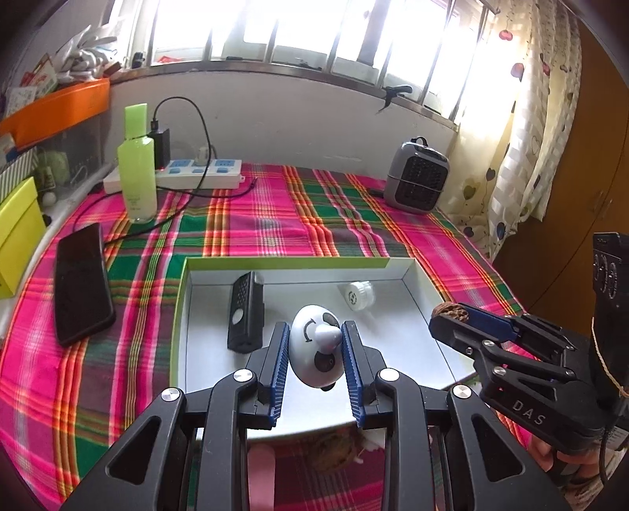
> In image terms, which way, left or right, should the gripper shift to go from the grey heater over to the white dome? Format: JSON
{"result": "left"}
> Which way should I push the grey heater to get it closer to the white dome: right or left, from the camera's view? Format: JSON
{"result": "left"}
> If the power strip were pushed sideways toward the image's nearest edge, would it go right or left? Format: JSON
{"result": "left"}
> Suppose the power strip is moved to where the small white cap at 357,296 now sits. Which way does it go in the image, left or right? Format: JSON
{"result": "right"}
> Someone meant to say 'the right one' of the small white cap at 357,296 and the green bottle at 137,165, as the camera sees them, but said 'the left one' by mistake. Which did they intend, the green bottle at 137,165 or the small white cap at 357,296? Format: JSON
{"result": "the small white cap"}
